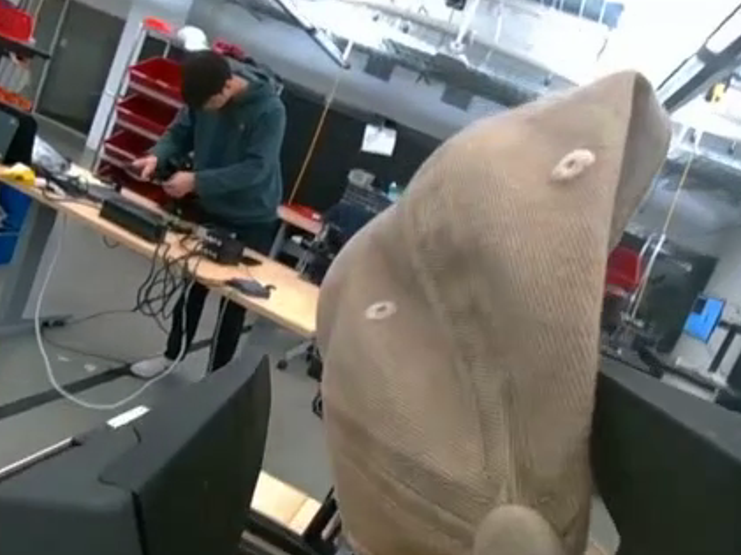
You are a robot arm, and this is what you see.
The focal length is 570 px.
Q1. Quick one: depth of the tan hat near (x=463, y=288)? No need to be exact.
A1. I'd estimate 4 inches.

